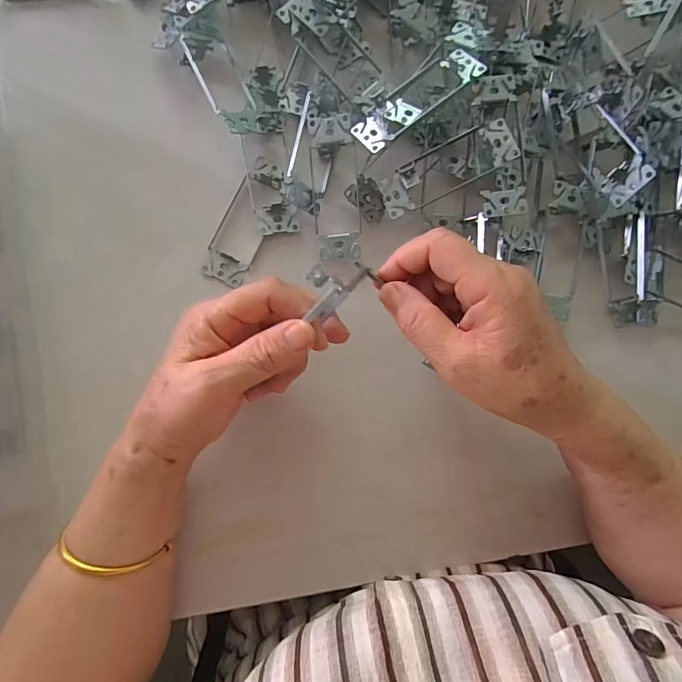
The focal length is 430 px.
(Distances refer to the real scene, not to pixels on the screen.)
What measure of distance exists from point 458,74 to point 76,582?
426 mm

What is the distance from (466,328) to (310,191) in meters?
0.170

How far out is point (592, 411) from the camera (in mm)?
237

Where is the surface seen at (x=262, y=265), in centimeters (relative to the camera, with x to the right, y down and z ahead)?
(-6.3, -6.1, 34.2)

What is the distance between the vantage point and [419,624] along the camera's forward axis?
0.229 metres

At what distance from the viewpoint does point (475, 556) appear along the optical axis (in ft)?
1.086

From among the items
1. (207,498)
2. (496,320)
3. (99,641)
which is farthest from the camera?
(207,498)

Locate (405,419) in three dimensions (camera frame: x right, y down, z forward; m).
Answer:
(0.052, 0.063, 0.340)

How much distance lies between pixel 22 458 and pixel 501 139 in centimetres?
42.4

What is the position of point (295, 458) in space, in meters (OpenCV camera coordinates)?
(-0.035, 0.092, 0.334)

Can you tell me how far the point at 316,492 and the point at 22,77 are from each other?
396mm

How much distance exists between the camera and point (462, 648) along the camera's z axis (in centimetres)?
21.9

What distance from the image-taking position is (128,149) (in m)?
0.336

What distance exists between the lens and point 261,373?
238mm

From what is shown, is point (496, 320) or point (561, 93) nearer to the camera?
point (496, 320)

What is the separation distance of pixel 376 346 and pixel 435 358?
0.334 feet

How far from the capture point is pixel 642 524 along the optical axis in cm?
27.9

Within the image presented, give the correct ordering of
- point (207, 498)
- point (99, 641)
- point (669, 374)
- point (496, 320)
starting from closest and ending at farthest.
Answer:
point (496, 320), point (99, 641), point (207, 498), point (669, 374)

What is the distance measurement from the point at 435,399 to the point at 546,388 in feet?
0.392

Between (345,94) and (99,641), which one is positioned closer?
(99,641)

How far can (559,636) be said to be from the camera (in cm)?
21.0

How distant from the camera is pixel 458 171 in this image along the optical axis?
34.7 cm

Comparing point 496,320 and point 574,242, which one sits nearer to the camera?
point 496,320
